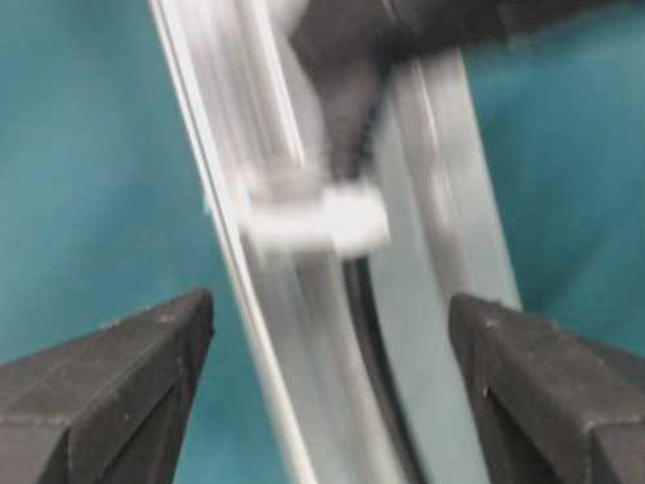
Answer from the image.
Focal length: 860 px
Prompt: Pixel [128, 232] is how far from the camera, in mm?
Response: Approximately 209 mm.

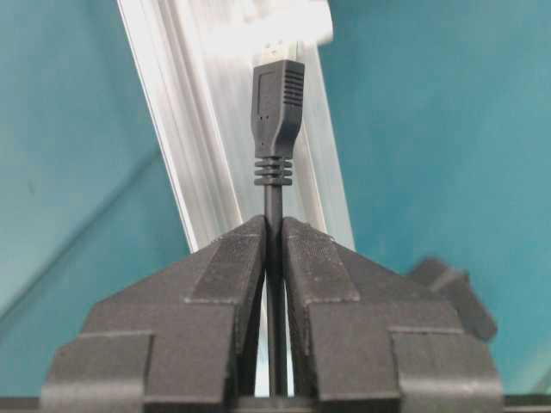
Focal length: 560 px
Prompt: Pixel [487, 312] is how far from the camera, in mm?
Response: Approximately 273 mm.

